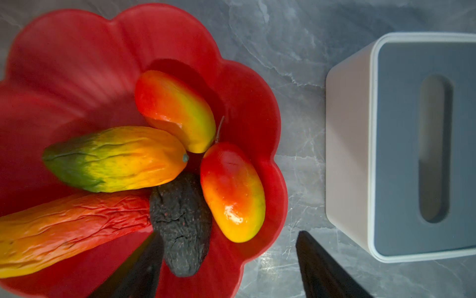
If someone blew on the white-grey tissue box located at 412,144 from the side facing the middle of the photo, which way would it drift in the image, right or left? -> right
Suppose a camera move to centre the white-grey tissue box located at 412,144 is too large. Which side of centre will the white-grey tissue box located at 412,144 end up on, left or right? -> left
